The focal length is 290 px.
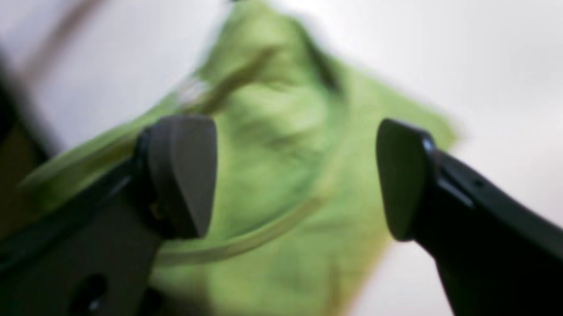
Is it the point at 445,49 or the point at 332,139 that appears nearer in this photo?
the point at 332,139

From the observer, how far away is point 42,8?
0.22 m

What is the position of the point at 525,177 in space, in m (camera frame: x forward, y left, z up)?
(0.242, -0.216, -0.018)

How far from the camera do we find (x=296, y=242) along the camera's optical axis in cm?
18.7

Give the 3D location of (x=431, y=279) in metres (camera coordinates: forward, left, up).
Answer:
(0.215, -0.116, -0.094)

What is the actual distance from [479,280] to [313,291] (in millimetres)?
142

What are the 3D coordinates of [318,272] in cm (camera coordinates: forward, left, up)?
(18.8, -2.5, -7.5)

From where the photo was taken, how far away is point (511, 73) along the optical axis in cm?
26.1

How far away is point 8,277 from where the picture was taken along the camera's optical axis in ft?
0.15

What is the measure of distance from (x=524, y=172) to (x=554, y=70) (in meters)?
0.12

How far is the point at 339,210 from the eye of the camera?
193mm

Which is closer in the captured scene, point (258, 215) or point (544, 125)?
point (258, 215)

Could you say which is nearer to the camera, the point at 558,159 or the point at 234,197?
the point at 234,197

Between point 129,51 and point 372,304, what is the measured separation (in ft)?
0.85

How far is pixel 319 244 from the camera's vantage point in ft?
0.62

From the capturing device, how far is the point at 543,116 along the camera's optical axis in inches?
10.11

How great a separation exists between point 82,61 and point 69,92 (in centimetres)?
2.5

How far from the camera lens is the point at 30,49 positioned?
0.689 ft

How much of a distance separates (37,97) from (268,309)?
0.21 m

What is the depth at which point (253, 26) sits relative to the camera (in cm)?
21.2

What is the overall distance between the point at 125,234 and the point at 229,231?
4.61 inches
